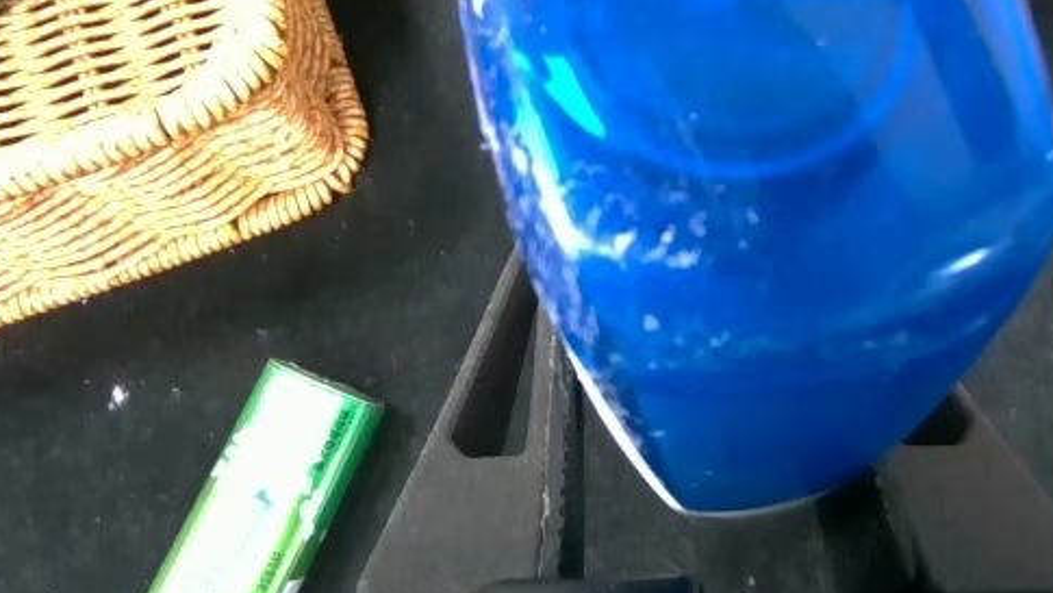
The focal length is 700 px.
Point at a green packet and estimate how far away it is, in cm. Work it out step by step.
Pixel: (255, 509)
Edge pixels: (195, 498), (314, 557)
Size in the image = sqrt((314 - 195)^2 + (557 - 498)^2) = 133 px
Real size ≈ 3.1 cm
Distance from the camera = focal length * real size / size in the image = 700 * 3.1 / 133 = 16.3 cm
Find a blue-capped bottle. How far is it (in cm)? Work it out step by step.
Pixel: (765, 177)
Edge pixels: (508, 217), (1051, 89)
Size in the image = sqrt((1051 - 508)^2 + (217 - 89)^2) = 558 px
Real size ≈ 4.4 cm
Distance from the camera = focal length * real size / size in the image = 700 * 4.4 / 558 = 5.5 cm
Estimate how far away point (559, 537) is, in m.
0.073
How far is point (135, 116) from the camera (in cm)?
13.8
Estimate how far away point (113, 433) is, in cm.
18.4
